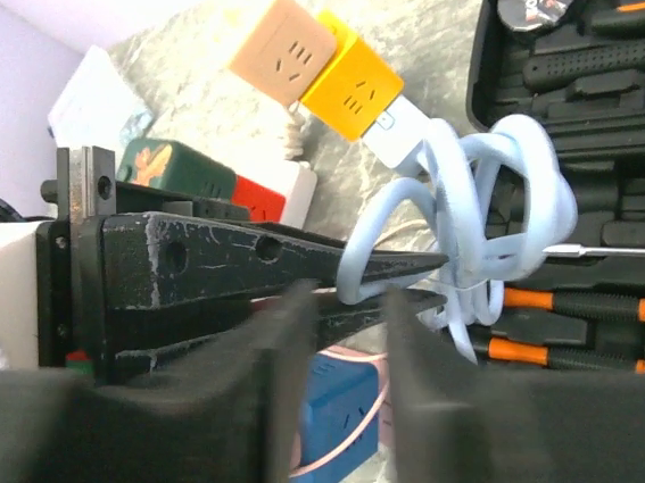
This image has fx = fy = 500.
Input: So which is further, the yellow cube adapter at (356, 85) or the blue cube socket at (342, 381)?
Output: The yellow cube adapter
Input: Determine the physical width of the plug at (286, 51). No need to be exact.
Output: 52 millimeters
